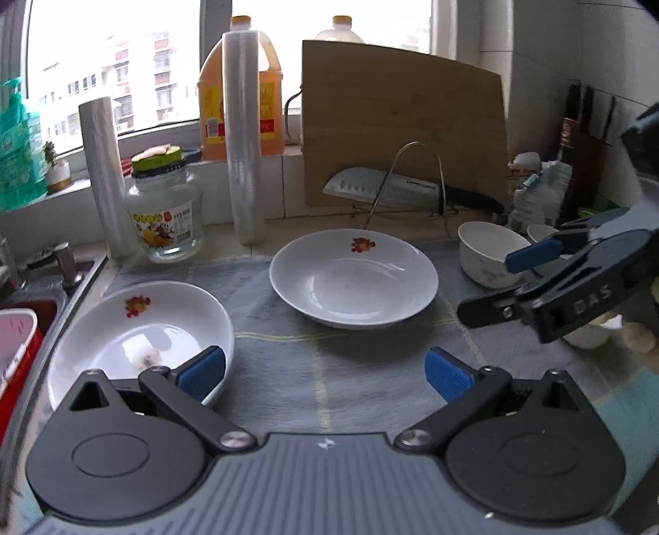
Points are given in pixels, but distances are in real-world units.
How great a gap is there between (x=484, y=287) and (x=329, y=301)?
199mm

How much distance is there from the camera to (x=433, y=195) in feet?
1.396

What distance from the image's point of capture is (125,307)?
26.6cm

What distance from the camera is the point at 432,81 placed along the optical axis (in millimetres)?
384

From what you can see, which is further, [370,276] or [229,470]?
[370,276]

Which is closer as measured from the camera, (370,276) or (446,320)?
(446,320)

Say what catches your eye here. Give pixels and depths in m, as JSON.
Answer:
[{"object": "grey checked cloth", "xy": [363, 371], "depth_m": 0.254}]

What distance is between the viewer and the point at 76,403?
6.3 centimetres

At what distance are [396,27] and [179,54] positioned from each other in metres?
0.454

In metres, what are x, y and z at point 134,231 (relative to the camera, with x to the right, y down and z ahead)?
(-0.301, -0.073, 0.409)

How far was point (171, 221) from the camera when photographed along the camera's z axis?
1.184 feet

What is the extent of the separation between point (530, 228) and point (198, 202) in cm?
49.4

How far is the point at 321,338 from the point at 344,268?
118 mm

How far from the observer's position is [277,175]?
46.9 centimetres

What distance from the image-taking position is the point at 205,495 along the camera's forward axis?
41 millimetres

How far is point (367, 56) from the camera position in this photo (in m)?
0.359

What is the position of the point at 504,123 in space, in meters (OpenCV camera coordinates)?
(0.310, -0.271, 0.421)

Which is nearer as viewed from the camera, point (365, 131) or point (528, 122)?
point (365, 131)
